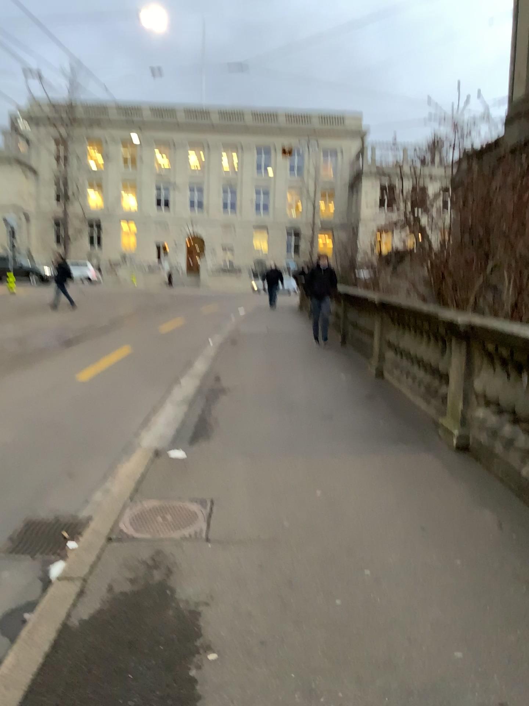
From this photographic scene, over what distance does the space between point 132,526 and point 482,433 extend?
2751mm

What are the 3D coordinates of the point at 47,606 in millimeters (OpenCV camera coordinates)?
(-933, 1126, 2512)

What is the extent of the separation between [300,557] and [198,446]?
1983 mm

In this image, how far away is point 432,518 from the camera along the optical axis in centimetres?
347

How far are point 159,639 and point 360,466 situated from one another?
2391mm

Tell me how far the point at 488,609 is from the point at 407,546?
0.61 m

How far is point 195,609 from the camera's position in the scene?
2.53 meters

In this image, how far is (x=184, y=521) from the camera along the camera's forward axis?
339 centimetres

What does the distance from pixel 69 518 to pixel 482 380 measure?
10.5ft

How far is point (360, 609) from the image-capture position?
2.55m

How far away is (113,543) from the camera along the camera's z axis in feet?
10.3

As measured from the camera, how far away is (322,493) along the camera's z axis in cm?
385

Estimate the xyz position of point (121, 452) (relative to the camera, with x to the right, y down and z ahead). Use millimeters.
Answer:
(-1214, 913, 4977)

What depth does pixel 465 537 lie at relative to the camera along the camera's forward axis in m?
3.23

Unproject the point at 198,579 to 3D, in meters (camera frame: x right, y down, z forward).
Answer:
(-0.31, 1.12, 2.78)

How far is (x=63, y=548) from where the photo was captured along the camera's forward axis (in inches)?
128

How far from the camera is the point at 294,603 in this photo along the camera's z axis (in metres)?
2.58
